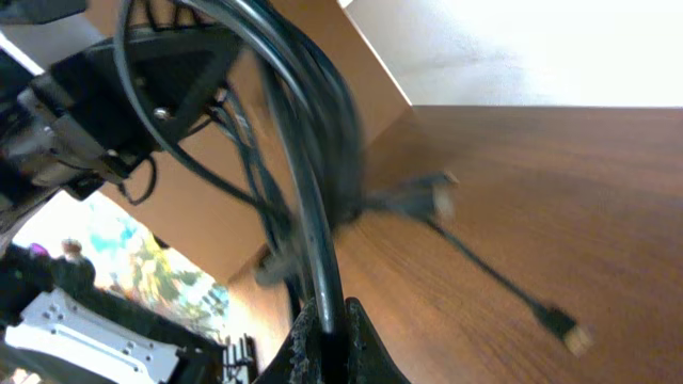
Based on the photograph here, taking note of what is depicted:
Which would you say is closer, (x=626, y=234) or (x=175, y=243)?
(x=626, y=234)

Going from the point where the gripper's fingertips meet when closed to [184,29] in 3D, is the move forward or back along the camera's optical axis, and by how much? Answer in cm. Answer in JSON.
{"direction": "forward", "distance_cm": 8.9}

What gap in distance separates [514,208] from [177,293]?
2.551m

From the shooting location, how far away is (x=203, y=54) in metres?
0.190

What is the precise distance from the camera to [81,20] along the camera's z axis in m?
0.206

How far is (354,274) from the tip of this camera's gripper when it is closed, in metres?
0.591

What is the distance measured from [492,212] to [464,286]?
0.446ft

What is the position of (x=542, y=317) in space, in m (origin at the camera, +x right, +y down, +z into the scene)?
(0.227, 0.141, 0.383)

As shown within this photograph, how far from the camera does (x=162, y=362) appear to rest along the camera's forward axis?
47.1 centimetres

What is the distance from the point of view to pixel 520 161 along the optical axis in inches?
23.31

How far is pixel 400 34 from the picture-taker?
0.827 m

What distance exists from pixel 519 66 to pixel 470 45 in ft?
0.343

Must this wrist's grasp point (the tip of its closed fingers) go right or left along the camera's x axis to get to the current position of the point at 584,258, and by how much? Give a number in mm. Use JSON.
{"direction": "right", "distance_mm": 286}

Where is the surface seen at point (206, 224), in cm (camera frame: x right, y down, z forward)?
(-38.7, 10.0, 101.1)

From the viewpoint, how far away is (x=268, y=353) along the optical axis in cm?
66.7

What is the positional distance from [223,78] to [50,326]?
434 mm

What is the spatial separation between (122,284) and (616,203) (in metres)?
2.741

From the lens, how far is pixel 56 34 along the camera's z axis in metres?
0.197

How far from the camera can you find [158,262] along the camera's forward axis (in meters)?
2.409

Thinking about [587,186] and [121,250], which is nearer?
[587,186]

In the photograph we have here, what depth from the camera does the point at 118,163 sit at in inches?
7.91

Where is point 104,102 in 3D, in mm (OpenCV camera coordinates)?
(-133, -50, 194)

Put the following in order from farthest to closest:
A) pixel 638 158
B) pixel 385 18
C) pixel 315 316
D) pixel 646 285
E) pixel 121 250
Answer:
pixel 121 250 > pixel 385 18 > pixel 638 158 > pixel 646 285 > pixel 315 316

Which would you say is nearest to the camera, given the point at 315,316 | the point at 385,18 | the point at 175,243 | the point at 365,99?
the point at 315,316

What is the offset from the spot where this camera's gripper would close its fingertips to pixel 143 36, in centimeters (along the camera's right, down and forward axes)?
(-10.6, -11.8, 9.1)

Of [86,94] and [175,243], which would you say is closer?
[86,94]

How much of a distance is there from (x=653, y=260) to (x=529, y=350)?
0.508 feet
